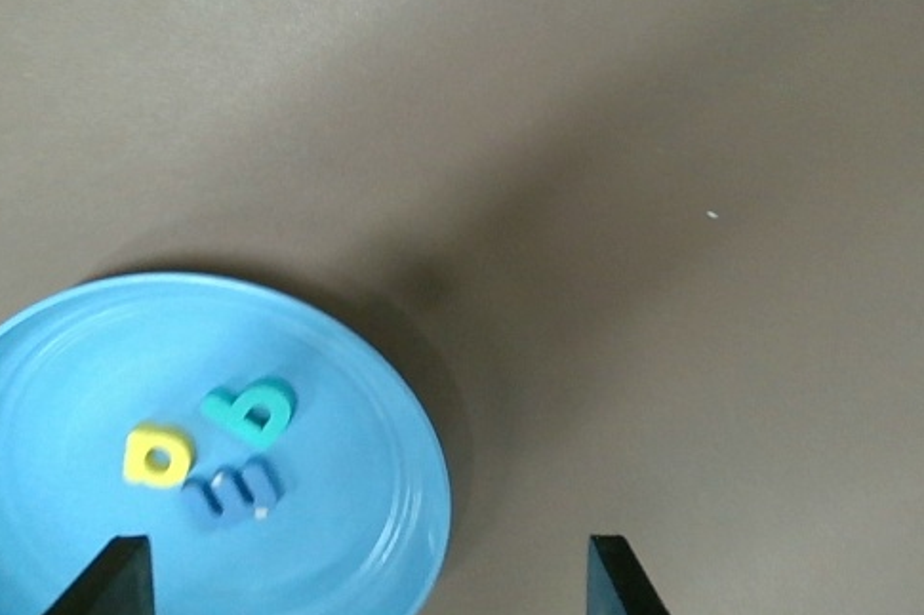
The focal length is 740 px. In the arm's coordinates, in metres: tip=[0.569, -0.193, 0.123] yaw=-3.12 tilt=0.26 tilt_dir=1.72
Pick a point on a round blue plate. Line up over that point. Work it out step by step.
Round blue plate: pixel (14, 377)
Where the gripper would land: (378, 351)
Error right in the image ~ -0.133 m
Error up in the image ~ -0.010 m
Image right, in the arm's axes = (cos(yaw), sin(yaw)) = (cos(-3.12), sin(-3.12)) = (-1.000, -0.022)
Image up, in the arm's axes = (-sin(yaw), cos(yaw)) = (0.022, -1.000)
Move = error right * image right + error up * image up = -0.133 * (-1.000, -0.022) + (-0.010) * (0.022, -1.000) = (0.133, 0.013) m
New position = tip + move = (0.569, -0.193) + (0.133, 0.013) = (0.702, -0.180) m
Distance to move = sqrt(0.133**2 + 0.013**2) = 0.134 m
Already lined up (within 0.02 m)? 0.134 >= 0.02, so no
